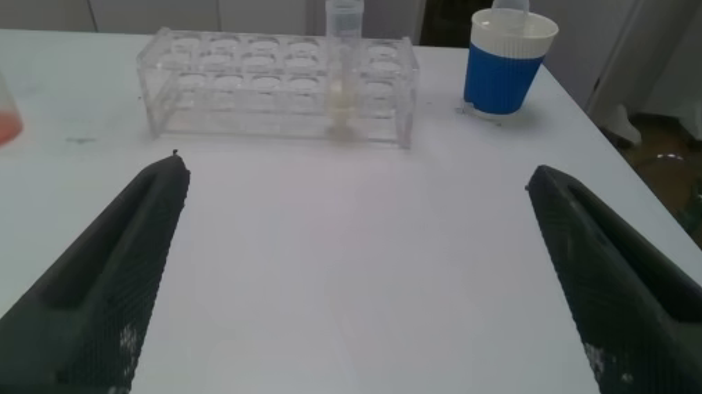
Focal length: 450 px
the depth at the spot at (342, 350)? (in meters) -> 0.257
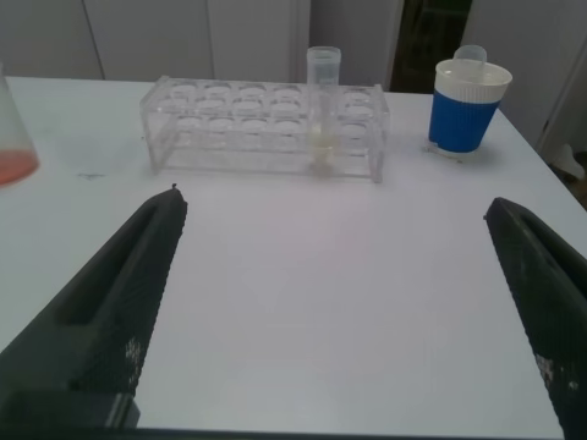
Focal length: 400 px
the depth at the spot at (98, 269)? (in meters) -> 0.090
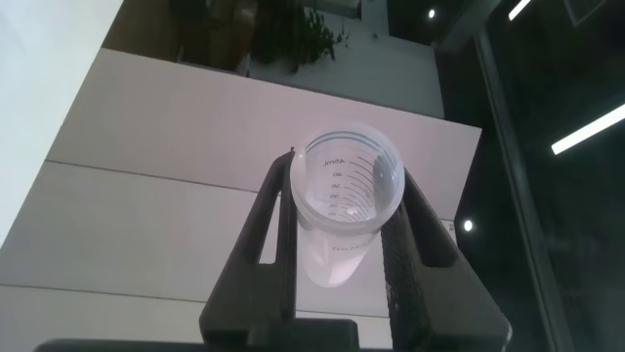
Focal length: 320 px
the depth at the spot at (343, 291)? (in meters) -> 1.136
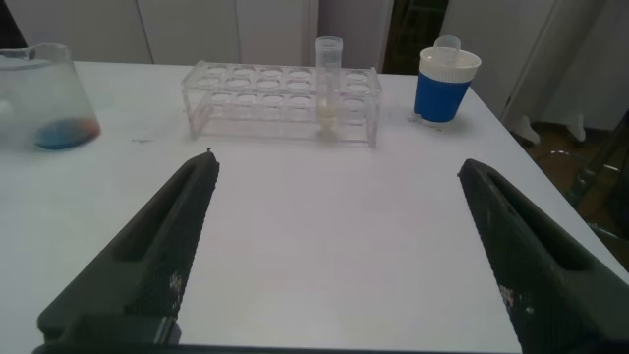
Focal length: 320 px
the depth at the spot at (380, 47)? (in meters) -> 1.188
